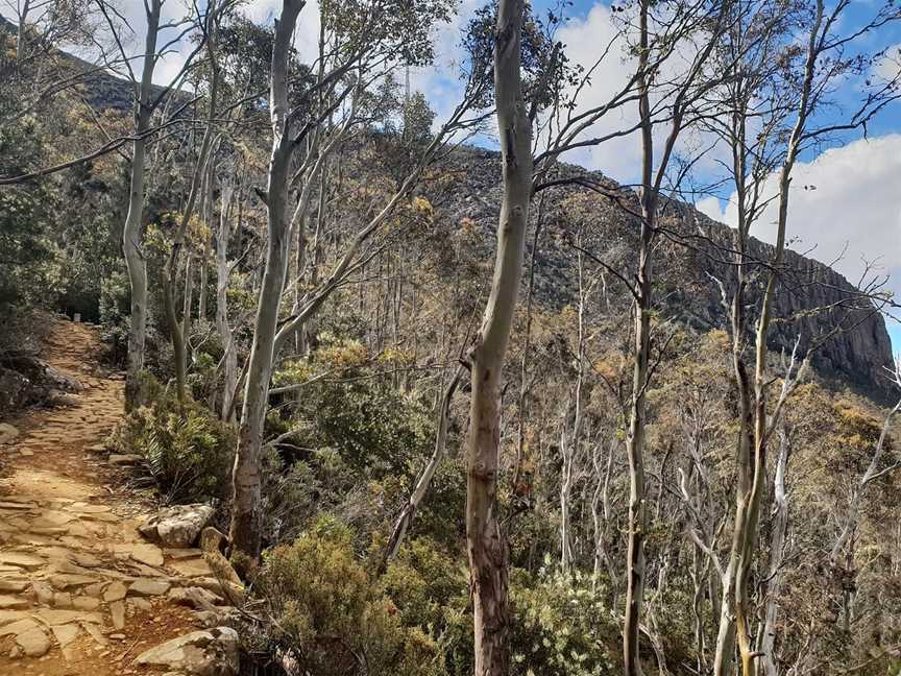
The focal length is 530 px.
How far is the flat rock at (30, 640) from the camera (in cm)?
285.7
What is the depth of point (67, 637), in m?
3.000
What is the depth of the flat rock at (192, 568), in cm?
403.1
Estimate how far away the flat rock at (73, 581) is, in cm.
345.7
